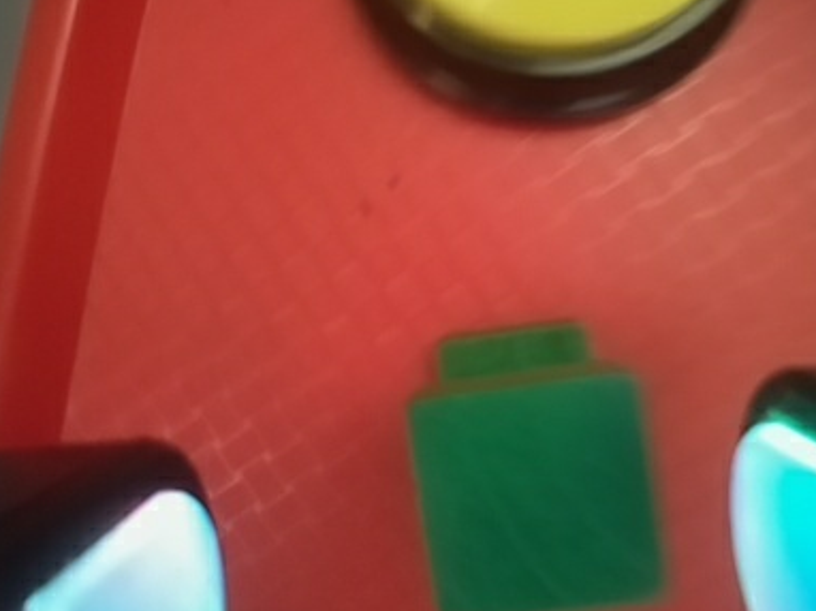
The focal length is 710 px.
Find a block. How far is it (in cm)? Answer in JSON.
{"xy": [535, 486], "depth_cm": 8.4}
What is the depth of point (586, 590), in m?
0.08
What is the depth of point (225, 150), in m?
0.15
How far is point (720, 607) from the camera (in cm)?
13.8
